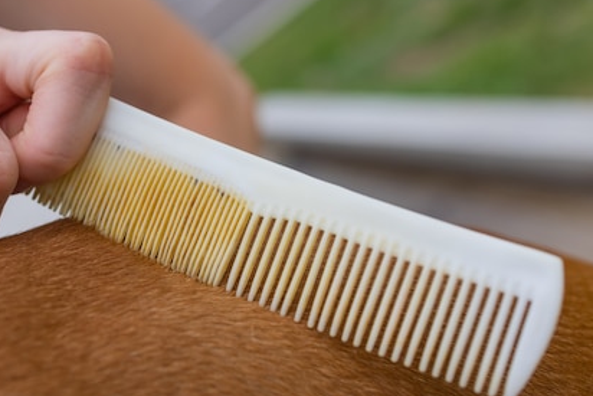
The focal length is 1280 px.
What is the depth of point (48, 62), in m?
0.349
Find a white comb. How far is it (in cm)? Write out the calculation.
Location: (318, 251)
Endpoints: (81, 164), (547, 337)
Size in the image = sqrt((547 - 81)^2 + (337 - 164)^2) = 497 px
Physical size ≈ 13.0 cm
Depth = focal length * physical size / size in the image = 1280 * 13.0 / 497 = 33.5 cm
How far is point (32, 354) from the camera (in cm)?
30.7
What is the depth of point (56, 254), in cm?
34.6
